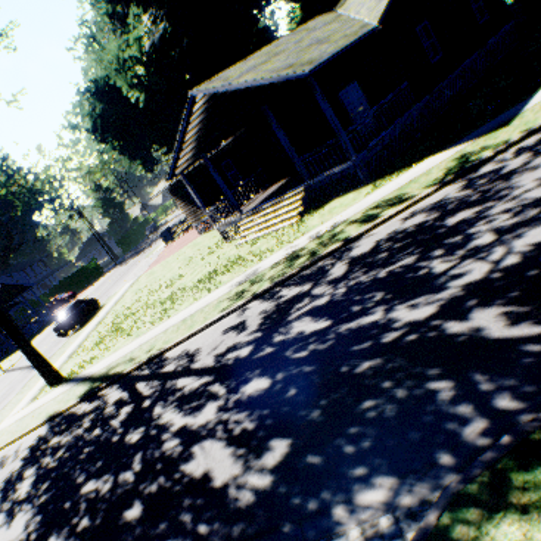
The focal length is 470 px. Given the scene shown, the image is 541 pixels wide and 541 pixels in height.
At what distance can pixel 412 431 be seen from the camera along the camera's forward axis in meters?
5.59

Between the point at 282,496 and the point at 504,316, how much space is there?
382 centimetres

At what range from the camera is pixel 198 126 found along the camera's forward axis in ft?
72.2

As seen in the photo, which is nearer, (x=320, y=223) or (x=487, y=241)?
(x=487, y=241)

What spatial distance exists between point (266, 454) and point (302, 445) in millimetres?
633

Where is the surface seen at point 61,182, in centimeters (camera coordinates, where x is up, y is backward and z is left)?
(1399, -7427, 3383)

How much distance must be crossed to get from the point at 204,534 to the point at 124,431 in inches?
211

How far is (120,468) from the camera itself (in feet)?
29.3

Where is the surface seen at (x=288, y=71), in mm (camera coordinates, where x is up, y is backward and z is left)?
(6768, -17203, -497)

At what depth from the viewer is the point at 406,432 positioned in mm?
5622

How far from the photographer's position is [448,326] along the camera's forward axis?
7.17m

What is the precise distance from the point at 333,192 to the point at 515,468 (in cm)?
1726

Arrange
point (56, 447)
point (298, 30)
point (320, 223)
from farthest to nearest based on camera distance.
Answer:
point (298, 30)
point (320, 223)
point (56, 447)

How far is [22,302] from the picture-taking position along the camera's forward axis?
62.1m

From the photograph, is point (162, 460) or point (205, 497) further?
point (162, 460)

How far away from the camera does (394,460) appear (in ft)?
17.4

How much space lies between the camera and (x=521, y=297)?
22.6 ft

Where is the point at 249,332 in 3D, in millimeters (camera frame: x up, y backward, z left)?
(-1580, -11644, 555)

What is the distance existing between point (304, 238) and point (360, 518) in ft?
39.9

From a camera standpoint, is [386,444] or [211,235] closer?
[386,444]

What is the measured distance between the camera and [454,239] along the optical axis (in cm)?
976

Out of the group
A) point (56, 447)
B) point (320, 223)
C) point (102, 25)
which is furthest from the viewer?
point (102, 25)

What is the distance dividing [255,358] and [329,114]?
1077 cm
